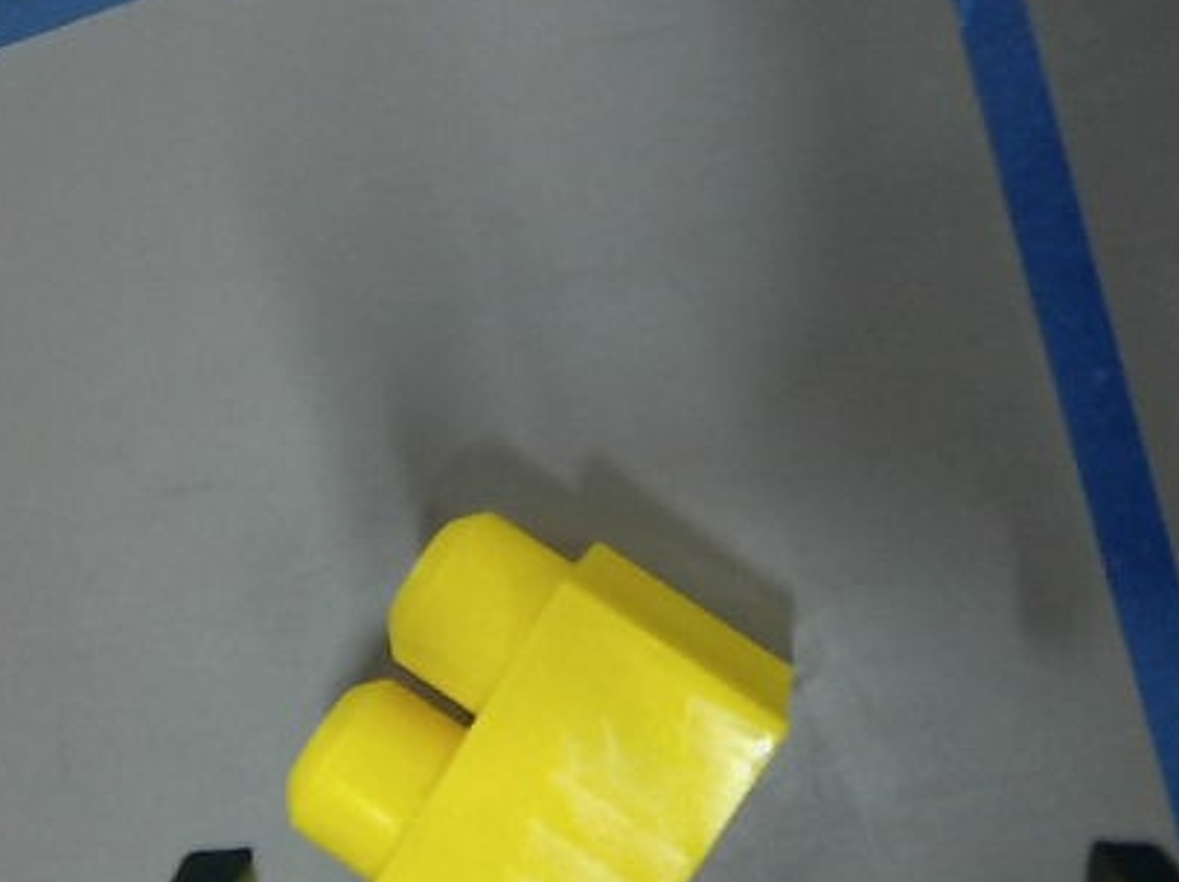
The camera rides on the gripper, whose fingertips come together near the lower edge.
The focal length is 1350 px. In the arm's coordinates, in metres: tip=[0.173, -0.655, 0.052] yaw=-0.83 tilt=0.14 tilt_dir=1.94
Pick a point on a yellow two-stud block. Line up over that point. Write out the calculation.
Yellow two-stud block: pixel (528, 839)
Where the gripper would land: (685, 804)
Error right in the picture ≈ -0.022 m
Error up in the picture ≈ -0.006 m
Picture right, in the arm's axes = (cos(yaw), sin(yaw)) = (cos(-0.83), sin(-0.83)) = (0.675, -0.738)
Picture up, in the arm's axes = (-sin(yaw), cos(yaw)) = (0.738, 0.675)
Move = error right × picture right + error up × picture up = -0.022 × (0.675, -0.738) + (-0.006) × (0.738, 0.675) = (-0.019, 0.012) m
New position = tip + move = (0.173, -0.655) + (-0.019, 0.012) = (0.154, -0.643) m
Length of the move = √((-0.019)² + 0.012²) = 0.022 m
Lined up already (within 0.02 m)? 0.022 ≥ 0.02, so no
